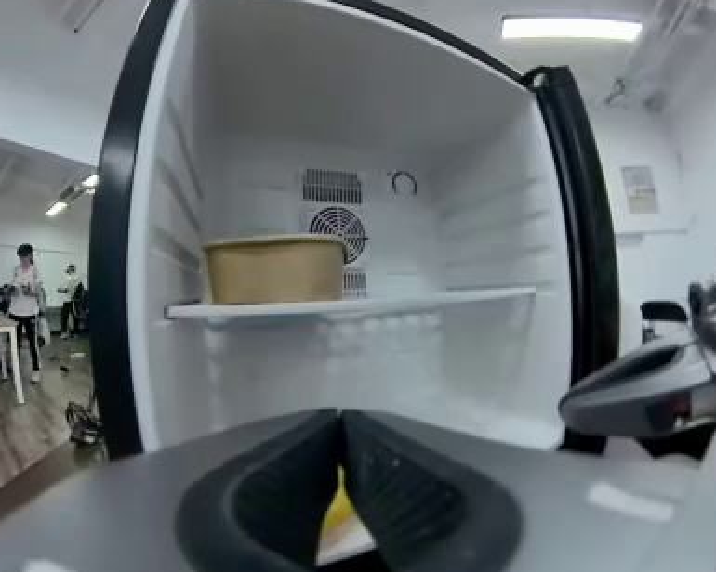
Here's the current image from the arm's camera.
1. The surface at (471,366) or the surface at (218,231), farther from camera?
The surface at (471,366)
2. depth of the surface at (410,95)
Approx. 28.6 cm
3. depth from camera for the surface at (477,84)
Approx. 26.7 cm
4. Measured from the camera, is the surface at (155,251) farther than the surface at (212,99)?
No
5. What's the camera's distance to the surface at (147,342)?
Approx. 12.4 cm
6. Please estimate how far the surface at (155,251) lies from the surface at (410,95).
Approx. 30.9 cm
